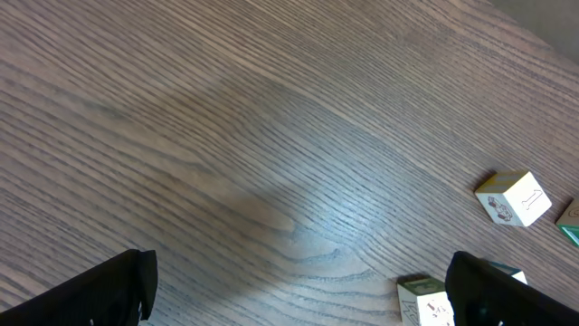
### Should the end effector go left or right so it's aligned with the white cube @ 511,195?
Right

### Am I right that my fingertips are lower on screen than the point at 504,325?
No

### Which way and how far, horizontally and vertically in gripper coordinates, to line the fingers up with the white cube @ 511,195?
16.1 cm right, then 4.2 cm down

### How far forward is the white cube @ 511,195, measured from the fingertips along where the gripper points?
About 11.0 cm

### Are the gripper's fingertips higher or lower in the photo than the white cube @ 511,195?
Lower

